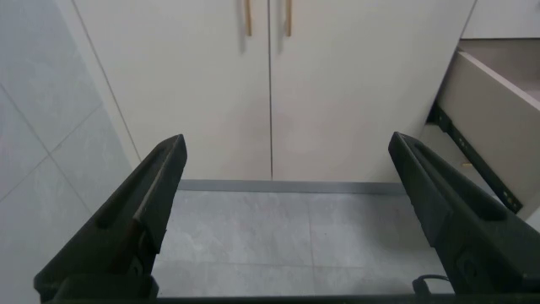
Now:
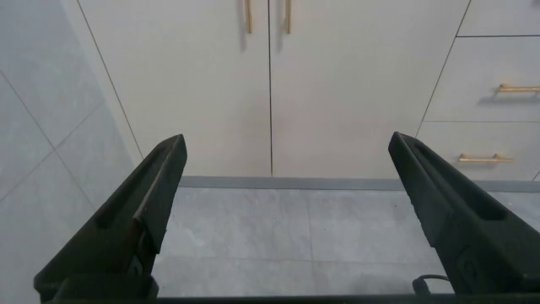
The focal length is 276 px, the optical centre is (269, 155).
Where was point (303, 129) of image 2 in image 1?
[303, 132]
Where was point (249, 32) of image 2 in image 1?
[249, 34]
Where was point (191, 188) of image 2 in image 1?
[190, 191]
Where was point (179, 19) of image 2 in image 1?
[177, 20]
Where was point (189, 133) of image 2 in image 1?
[189, 133]
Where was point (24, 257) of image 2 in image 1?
[18, 265]
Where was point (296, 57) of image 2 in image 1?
[296, 59]
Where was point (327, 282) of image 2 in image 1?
[328, 288]
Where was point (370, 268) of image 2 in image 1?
[372, 273]
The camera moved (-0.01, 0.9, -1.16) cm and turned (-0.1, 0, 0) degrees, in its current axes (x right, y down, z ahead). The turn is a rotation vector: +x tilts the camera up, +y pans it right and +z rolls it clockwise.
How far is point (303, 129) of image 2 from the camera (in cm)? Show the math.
In image 1: (303, 132)
Lens distortion: small
With the camera's turn undone = (303, 132) rotated by (0.1, 0, 0) degrees = (303, 132)
Shift in y = 132 - 129 = 3 px, too small to triangulate
Estimated depth: about 78.6 cm
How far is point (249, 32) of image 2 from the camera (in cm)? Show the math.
In image 1: (249, 34)
Lens distortion: small
With the camera's turn undone = (249, 34) rotated by (0.1, 0, 0) degrees = (249, 33)
Shift in y = 33 - 32 = 1 px, too small to triangulate
Estimated depth: about 59.5 cm
